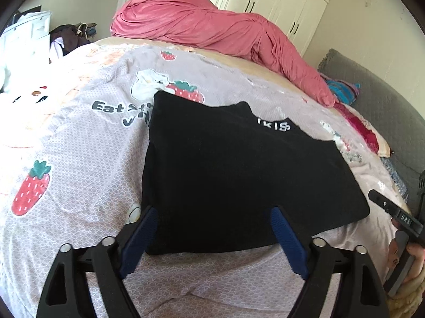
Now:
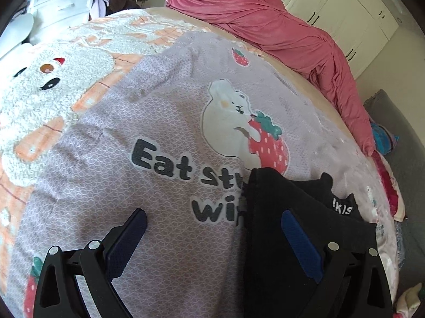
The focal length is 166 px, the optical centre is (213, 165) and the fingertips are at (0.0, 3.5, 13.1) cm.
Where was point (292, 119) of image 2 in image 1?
[210, 81]
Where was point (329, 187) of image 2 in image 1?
[248, 111]
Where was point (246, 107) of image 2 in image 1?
[166, 80]
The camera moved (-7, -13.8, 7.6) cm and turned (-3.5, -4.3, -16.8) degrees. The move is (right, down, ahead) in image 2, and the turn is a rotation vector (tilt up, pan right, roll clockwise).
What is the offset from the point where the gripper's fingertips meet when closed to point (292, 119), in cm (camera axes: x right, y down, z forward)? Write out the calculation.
Same point in image 1: (210, 81)
Lens distortion: too large to triangulate
Estimated depth ≈ 29.8 cm
Right of the camera ≈ 15.9 cm
Down from the camera ≈ -9.1 cm
From the fingertips = (right, down, depth) - fingertips = (15.9, -9.1, 29.8) - (0.0, 3.5, 13.1) = (15.9, -12.6, 16.7) cm
Would the fingertips close on that exact spot? no
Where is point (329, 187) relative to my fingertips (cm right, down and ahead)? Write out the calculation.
Same point in image 1: (248, 111)
Lens distortion: too large to triangulate
Estimated depth ≈ 21.9 cm
Right of the camera ≈ 18.9 cm
Down from the camera ≈ 3.6 cm
From the fingertips = (right, down, depth) - fingertips = (18.9, 3.6, 21.9) - (0.0, 3.5, 13.1) = (18.9, 0.1, 8.8) cm
Would the fingertips close on that exact spot? no
